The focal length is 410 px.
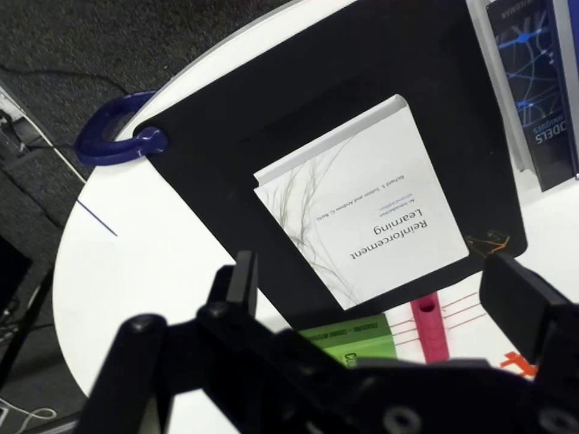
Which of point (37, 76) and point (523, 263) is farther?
point (37, 76)

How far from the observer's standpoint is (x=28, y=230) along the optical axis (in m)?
1.430

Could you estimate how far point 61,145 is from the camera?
126.7 centimetres

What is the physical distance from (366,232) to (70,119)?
3.515 feet

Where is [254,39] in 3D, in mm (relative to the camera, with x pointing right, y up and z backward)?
(-34, 174, -404)

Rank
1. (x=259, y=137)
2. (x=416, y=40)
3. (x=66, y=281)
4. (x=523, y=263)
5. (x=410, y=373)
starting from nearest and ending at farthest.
(x=410, y=373)
(x=416, y=40)
(x=259, y=137)
(x=66, y=281)
(x=523, y=263)

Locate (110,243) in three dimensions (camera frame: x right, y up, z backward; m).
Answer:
(-0.233, -0.035, -0.535)

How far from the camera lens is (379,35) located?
0.410 meters

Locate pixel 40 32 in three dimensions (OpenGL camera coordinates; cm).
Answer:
(-64.6, 47.9, -106.9)

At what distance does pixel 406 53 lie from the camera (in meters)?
0.423

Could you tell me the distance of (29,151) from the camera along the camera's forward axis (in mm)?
1270

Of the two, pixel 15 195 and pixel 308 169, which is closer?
pixel 308 169

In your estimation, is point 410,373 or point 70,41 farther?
point 70,41

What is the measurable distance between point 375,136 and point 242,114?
5.70 inches

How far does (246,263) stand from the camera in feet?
0.475

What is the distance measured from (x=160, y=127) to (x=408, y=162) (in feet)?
0.900

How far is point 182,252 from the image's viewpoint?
55.4 centimetres

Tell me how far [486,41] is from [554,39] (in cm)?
6.2

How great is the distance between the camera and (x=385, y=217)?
19.65 inches

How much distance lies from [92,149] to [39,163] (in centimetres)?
104.1

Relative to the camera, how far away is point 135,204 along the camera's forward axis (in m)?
0.505

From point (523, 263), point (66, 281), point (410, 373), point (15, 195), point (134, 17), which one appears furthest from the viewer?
point (15, 195)

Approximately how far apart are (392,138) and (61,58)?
3.441ft
